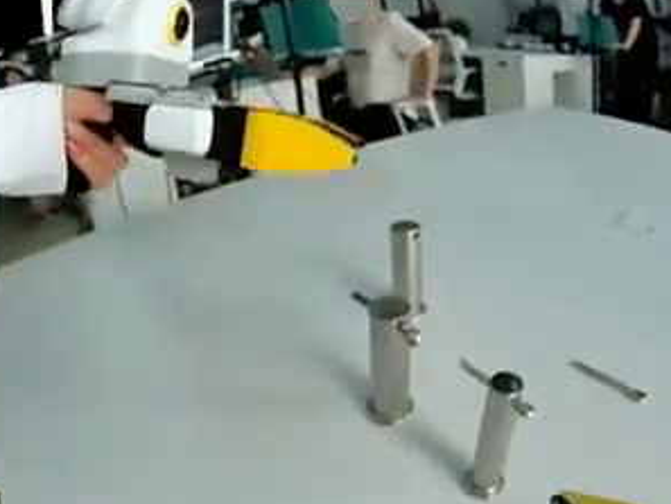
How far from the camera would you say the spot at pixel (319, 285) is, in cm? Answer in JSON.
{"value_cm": 37.2}
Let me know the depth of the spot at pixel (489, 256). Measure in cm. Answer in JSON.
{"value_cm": 39.2}
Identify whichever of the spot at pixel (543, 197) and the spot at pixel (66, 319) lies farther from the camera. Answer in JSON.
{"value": "spot at pixel (543, 197)"}
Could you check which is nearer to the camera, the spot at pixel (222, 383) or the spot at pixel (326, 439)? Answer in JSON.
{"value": "spot at pixel (326, 439)"}
